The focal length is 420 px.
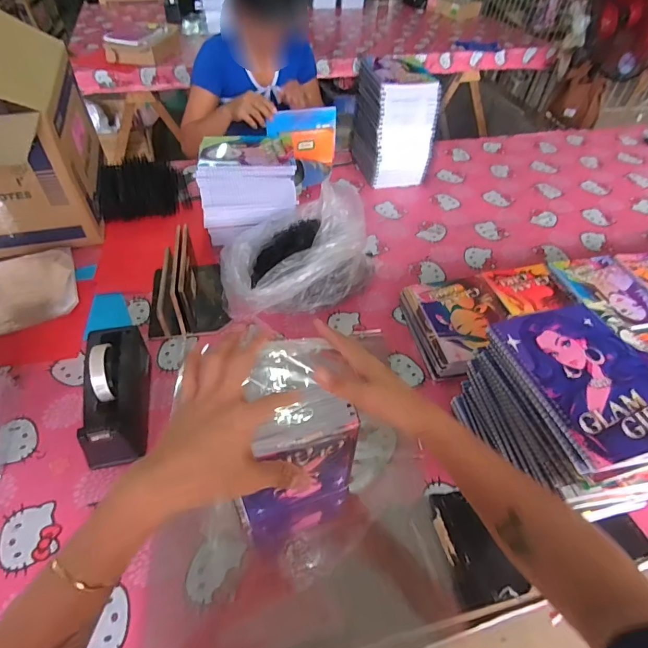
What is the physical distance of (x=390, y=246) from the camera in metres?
1.010

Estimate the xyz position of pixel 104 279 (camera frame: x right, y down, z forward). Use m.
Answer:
(-0.476, -0.096, 0.900)

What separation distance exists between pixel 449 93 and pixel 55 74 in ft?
7.430

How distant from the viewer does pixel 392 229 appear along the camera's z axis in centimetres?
106.5

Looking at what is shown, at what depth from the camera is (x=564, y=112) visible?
2.265 m

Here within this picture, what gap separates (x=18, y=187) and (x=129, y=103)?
1.555 meters

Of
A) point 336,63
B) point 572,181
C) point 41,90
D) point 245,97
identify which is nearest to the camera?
point 41,90

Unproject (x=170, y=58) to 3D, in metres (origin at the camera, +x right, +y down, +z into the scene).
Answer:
(-0.737, -1.279, 1.999)

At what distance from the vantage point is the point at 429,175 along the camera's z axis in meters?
1.241

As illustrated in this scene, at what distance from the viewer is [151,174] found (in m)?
1.107

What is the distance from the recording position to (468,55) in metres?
2.244

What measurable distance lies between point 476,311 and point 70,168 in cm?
88.1

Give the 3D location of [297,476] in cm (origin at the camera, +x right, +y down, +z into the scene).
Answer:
(-2.3, 13.2, 36.0)

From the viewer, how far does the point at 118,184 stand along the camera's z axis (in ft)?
3.542

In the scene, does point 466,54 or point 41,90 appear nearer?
point 41,90

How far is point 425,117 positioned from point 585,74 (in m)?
1.685

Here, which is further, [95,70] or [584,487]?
[95,70]

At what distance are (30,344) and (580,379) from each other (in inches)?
35.30

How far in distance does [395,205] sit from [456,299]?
42.7 centimetres

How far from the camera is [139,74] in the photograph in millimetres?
1930

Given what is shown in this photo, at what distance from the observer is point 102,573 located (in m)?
0.286

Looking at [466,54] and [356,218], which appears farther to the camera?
[466,54]

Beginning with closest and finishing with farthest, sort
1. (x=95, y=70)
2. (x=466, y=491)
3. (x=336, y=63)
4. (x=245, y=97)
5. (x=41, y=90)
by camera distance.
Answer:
(x=466, y=491) < (x=41, y=90) < (x=245, y=97) < (x=95, y=70) < (x=336, y=63)
